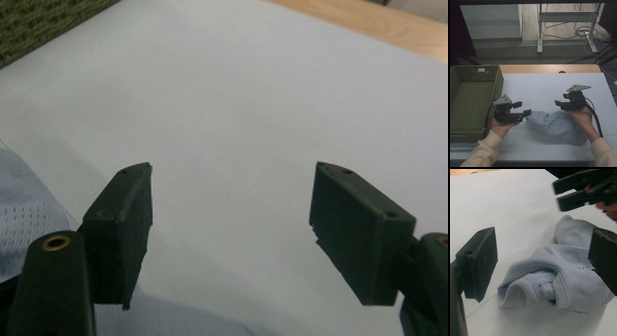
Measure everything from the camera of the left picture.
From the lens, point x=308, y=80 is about 27.0 centimeters away.
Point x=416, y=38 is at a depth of 33.4 centimeters.
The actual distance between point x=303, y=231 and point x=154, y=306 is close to 10.0 centimeters.
